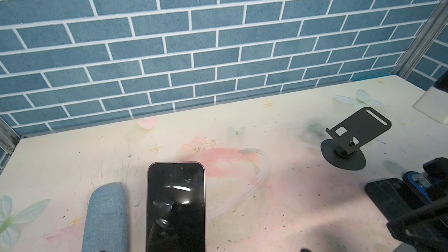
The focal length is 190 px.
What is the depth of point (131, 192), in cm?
36.7
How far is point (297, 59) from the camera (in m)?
0.537
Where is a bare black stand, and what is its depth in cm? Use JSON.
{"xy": [365, 124], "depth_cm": 34.8}
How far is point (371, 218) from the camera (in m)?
0.318
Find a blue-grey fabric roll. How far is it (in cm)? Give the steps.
Position in the image: (106, 227)
Opposite edges: (83, 239), (127, 240)
Size in the image = sqrt((127 - 83)^2 + (240 - 239)^2) = 44 px
True size ≈ 6.3 cm
Depth = focal length * true size / size in the image = 190 * 6.3 / 44 = 27.2 cm
